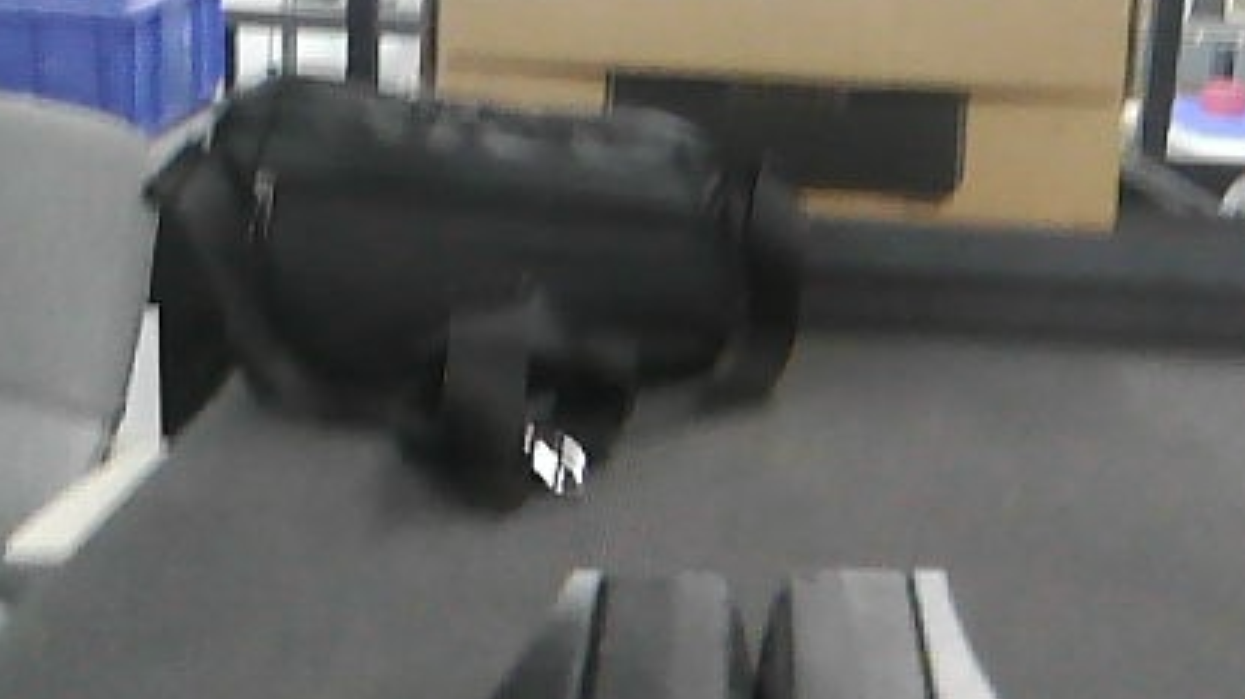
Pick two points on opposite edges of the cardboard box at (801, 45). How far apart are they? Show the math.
True span ≈ 44.3 cm
Endpoints: (441, 24), (1127, 65)
Apparent span = √((1127 - 441)² + (65 - 24)²) = 687 px
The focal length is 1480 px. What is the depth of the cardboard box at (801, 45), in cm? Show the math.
Depth = focal length × true span / apparent span = 1480 × 44.3 / 687 = 95.4 cm
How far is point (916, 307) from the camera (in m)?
0.96
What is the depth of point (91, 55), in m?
1.46
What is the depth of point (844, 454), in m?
0.76
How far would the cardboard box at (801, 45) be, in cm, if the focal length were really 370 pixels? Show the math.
Depth = focal length × true span / apparent span = 370 × 44.3 / 687 = 23.9 cm
